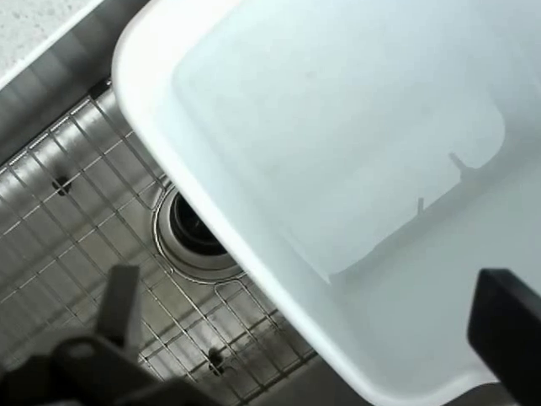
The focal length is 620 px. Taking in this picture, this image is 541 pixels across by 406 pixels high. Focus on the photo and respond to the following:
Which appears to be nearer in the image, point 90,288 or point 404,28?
point 404,28

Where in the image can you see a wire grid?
(71,238)

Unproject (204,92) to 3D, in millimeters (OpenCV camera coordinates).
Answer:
(-63, -105, 588)

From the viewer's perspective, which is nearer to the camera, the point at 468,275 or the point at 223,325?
the point at 468,275

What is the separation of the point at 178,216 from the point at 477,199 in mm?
301

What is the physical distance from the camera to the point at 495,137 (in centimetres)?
63.3

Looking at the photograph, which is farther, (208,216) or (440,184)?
(440,184)

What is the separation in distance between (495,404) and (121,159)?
0.407 metres

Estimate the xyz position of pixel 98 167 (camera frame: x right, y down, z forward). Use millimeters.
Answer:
(-179, -38, 630)

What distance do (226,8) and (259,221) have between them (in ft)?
0.628

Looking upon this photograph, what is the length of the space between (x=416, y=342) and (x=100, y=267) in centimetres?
33.0

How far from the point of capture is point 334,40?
594 millimetres

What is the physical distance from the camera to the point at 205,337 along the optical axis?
680mm

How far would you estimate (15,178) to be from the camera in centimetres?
61.1

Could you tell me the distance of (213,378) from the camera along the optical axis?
26.95 inches

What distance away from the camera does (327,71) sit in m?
0.601

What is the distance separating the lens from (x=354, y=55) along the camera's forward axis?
0.600 m

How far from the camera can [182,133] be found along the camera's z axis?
49.5cm
